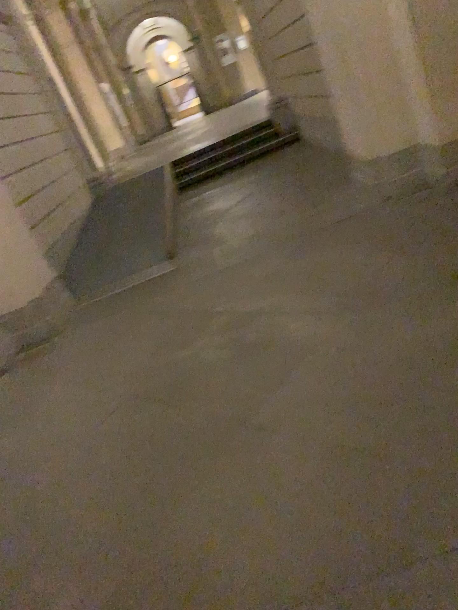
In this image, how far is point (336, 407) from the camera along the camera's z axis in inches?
76.4

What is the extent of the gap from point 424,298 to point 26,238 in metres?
3.02

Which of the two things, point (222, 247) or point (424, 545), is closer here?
point (424, 545)

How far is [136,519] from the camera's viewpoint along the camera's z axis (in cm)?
181

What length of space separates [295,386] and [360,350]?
33 centimetres

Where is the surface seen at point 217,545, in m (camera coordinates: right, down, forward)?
(-0.03, 0.77, 1.58)

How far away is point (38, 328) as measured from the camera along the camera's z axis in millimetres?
4008

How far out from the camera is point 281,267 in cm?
345

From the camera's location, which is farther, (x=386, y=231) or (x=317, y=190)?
(x=317, y=190)

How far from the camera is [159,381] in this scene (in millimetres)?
2670

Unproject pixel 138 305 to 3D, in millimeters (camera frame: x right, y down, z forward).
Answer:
(-690, 51, 3912)

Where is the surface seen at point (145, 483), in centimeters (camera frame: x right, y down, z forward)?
(-32, 72, 197)

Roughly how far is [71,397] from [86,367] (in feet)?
1.11

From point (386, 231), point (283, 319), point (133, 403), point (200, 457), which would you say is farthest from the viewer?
point (386, 231)

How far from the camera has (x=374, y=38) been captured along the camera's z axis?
129 inches

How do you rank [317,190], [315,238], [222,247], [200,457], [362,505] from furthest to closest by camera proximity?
[317,190], [222,247], [315,238], [200,457], [362,505]

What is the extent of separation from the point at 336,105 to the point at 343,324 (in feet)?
6.70

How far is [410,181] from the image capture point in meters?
3.64

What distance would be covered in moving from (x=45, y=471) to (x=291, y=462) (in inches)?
47.7

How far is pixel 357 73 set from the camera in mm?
3451

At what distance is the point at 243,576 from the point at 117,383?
1.58 m

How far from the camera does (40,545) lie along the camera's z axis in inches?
74.1

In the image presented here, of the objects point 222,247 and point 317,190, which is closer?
point 222,247
